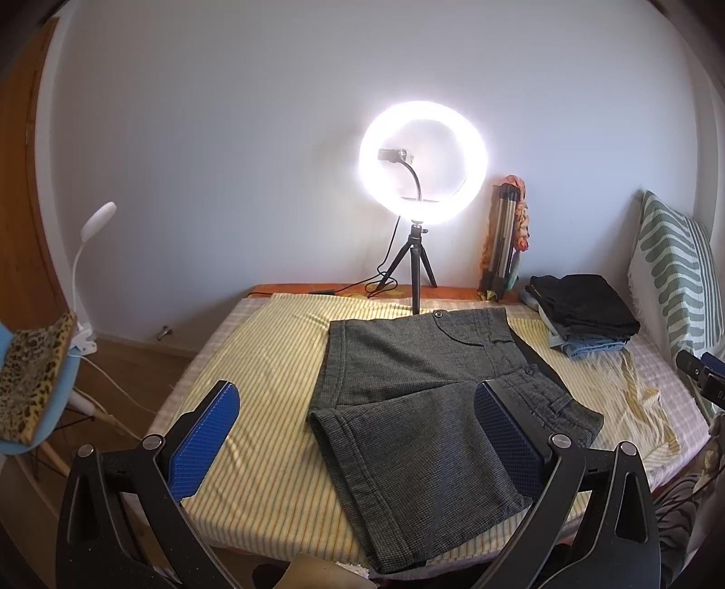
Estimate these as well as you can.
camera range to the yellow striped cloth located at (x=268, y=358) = 495 mm
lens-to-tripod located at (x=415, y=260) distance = 614 mm
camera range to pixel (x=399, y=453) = 310 mm
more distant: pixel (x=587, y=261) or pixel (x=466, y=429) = pixel (x=587, y=261)
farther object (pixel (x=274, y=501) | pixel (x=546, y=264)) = pixel (x=546, y=264)
